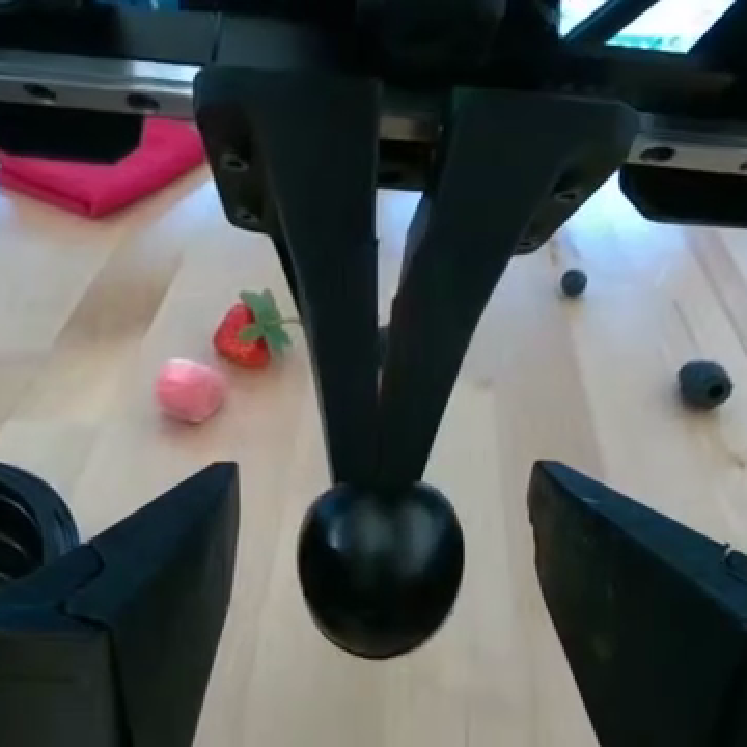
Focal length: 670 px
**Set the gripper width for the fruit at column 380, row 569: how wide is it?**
0.025 m

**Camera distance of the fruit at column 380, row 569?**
0.099 m.

